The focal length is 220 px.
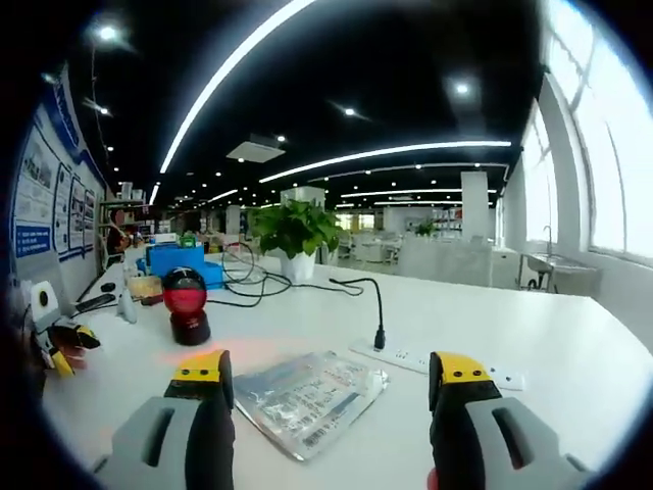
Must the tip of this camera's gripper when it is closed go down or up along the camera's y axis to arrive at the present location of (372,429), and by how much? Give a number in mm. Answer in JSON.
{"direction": "down", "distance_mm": 133}

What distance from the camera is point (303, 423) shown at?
0.551ft

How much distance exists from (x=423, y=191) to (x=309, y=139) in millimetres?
2922

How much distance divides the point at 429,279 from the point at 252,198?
5.552m

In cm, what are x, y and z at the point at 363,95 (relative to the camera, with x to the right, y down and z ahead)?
(33.8, -216.7, 241.1)

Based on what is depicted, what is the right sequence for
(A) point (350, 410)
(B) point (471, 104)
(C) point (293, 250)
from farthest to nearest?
(B) point (471, 104) > (C) point (293, 250) > (A) point (350, 410)

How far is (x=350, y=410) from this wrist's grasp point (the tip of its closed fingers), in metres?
0.132

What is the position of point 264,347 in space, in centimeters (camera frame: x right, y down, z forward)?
(-13.0, 16.7, 33.6)

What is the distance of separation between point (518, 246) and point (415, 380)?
441.3cm

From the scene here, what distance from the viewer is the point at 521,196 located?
2984mm

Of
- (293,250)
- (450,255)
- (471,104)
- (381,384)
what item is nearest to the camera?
(381,384)

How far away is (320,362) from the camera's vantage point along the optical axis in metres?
0.284

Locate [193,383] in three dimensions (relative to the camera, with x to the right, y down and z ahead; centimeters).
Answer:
(-6.1, 5.5, 6.2)

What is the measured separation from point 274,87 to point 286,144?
66.88 inches

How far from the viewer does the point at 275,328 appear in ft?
1.366

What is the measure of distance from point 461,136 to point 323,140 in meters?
2.590

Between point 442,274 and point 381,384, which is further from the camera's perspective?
point 442,274

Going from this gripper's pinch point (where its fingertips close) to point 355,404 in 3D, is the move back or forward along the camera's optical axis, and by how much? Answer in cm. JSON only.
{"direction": "forward", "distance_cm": 7.1}

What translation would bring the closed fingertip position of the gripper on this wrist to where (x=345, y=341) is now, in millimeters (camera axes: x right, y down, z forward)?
(0, 109, 246)

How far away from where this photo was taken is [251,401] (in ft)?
0.636

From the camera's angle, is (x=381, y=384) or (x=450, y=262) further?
(x=450, y=262)

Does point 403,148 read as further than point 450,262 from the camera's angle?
Yes

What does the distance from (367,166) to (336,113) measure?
85.55 inches

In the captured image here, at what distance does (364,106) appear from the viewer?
2681 mm

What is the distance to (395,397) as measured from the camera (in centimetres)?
22.1

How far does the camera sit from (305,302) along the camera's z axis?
583mm

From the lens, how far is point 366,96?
243.1 cm
